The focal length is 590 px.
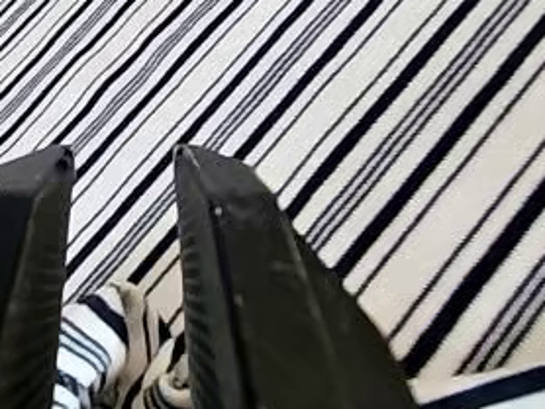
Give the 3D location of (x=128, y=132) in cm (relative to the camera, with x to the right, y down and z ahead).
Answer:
(-4.5, -2.3, 18.4)

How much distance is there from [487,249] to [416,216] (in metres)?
0.016

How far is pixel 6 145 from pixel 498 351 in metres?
0.158

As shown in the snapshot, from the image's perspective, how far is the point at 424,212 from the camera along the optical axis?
0.483 feet

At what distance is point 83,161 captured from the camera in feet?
0.603

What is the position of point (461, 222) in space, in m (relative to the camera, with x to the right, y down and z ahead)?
(0.040, 0.003, 0.144)

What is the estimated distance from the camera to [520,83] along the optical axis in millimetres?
155

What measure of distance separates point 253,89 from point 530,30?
71 mm

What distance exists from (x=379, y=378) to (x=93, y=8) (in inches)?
7.60

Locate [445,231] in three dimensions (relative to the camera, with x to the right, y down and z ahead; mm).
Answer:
(37, 5, 144)

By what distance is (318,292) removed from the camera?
67 mm

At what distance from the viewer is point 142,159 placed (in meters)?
0.178

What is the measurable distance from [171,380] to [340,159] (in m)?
0.069

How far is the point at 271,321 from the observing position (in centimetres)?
6.3

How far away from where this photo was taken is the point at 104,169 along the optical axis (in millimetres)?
180

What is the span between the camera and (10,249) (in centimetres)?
6.3

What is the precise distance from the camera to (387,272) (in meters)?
0.143

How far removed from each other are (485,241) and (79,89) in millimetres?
134
